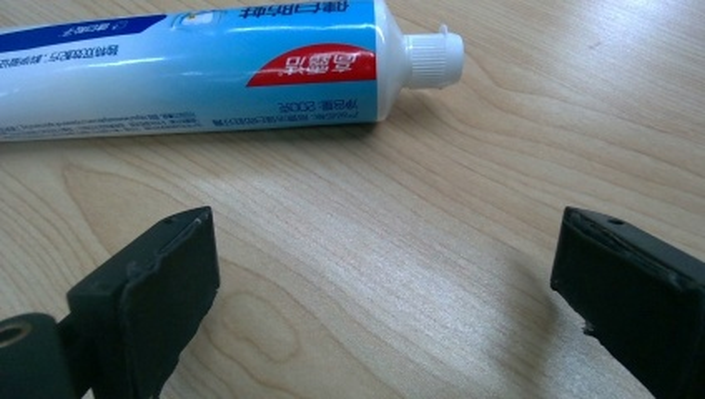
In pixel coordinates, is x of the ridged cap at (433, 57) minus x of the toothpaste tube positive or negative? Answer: Positive.
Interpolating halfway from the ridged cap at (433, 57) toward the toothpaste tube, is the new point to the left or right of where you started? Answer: Left.
